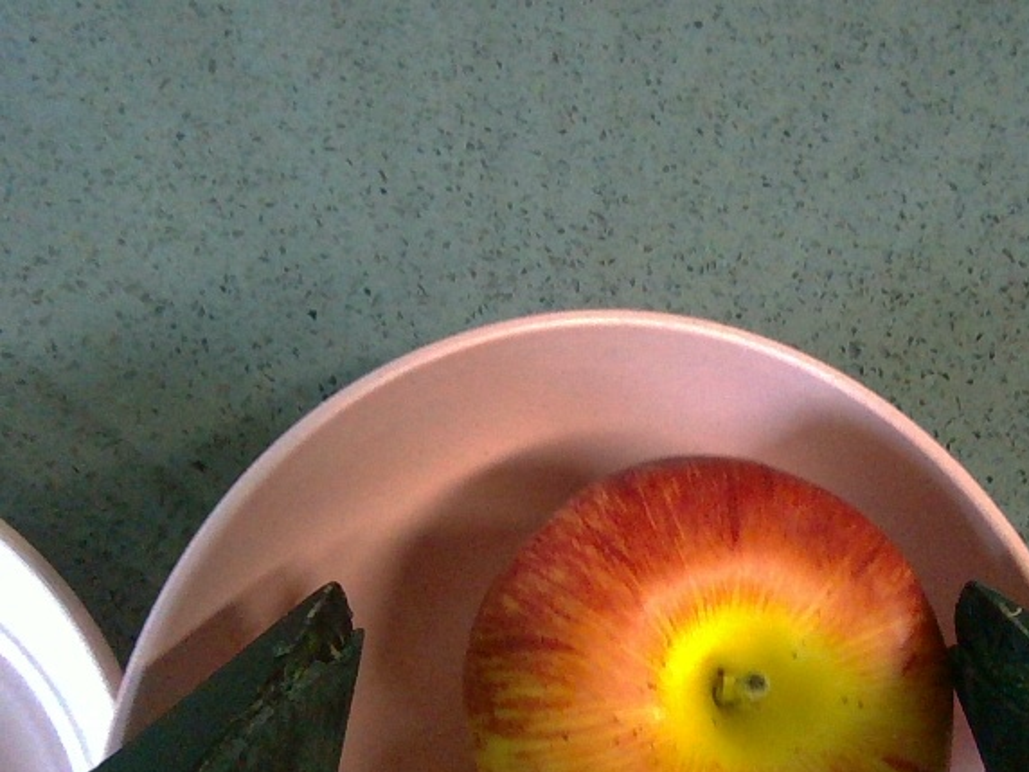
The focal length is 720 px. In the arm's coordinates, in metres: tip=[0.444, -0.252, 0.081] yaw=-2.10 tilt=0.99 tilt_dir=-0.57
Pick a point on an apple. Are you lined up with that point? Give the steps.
Apple: pixel (711, 684)
Spot straight below the gripper: (638, 593)
Gap right in the image ≈ 0.007 m
Gap up in the image ≈ -0.013 m
Image right, in the arm's axes = (cos(yaw), sin(yaw)) = (cos(-2.10), sin(-2.10)) = (-0.505, -0.863)
Image up, in the arm's axes = (-sin(yaw), cos(yaw)) = (0.863, -0.505)
Move = gap right × image right + gap up × image up = 0.007 × (-0.505, -0.863) + (-0.013) × (0.863, -0.505) = (-0.015, 0.001) m
New position = tip + move = (0.444, -0.252) + (-0.015, 0.001) = (0.429, -0.251) m
Distance to move = √((-0.015)² + 0.001²) = 0.015 m
Lined up (within 0.02 m)? 0.015 < 0.02, so yes
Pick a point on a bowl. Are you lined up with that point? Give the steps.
Bowl: pixel (542, 414)
Spot straight below the gripper: (638, 593)
Gap right in the image ≈ -0.014 m
Gap up in the image ≈ 0.034 m
Image right, in the arm's axes = (cos(yaw), sin(yaw)) = (cos(-2.10), sin(-2.10)) = (-0.505, -0.863)
Image up, in the arm's axes = (-sin(yaw), cos(yaw)) = (0.863, -0.505)
Move = gap right × image right + gap up × image up = -0.014 × (-0.505, -0.863) + 0.034 × (0.863, -0.505) = (0.036, -0.005) m
New position = tip + move = (0.444, -0.252) + (0.036, -0.005) = (0.480, -0.257) m
Distance to move = √(0.036² + (-0.005)²) = 0.036 m
Lined up (within 0.02 m)? 0.036 ≥ 0.02, so no
